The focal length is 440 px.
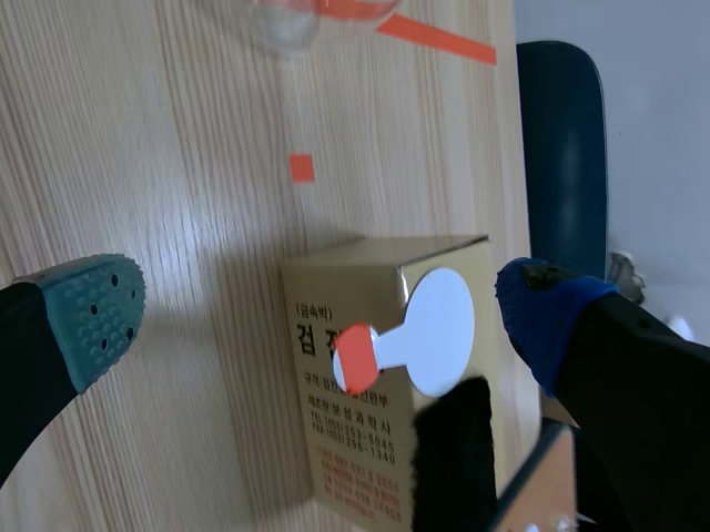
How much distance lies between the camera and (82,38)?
0.656 ft

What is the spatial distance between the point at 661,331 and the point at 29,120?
239 millimetres

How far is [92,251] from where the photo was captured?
20.7 centimetres

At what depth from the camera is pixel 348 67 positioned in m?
0.320

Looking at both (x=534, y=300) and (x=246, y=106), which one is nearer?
(x=534, y=300)

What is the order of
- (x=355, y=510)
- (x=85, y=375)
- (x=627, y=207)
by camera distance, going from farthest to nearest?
(x=627, y=207) → (x=355, y=510) → (x=85, y=375)

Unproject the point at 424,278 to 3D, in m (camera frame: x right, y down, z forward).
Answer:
(0.033, 0.008, 0.228)

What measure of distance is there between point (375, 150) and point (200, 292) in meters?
0.177

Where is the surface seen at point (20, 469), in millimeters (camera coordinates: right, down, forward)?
(-152, 92, 191)

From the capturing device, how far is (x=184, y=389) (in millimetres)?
243

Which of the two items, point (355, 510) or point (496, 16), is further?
point (496, 16)

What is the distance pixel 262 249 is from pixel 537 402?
48.4cm

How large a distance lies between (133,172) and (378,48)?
8.55 inches

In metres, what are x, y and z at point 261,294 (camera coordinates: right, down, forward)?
(-0.064, 0.020, 0.276)

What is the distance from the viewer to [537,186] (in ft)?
1.976

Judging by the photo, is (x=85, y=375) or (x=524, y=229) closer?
(x=85, y=375)

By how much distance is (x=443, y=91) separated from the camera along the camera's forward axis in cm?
40.5

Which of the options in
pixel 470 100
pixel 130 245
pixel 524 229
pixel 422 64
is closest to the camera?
pixel 130 245

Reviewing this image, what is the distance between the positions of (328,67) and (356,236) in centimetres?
12.3

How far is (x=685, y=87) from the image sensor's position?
1.056 m

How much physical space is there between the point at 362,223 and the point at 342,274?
0.308 ft

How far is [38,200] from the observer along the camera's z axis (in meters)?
0.191

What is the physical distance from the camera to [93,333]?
0.089 meters
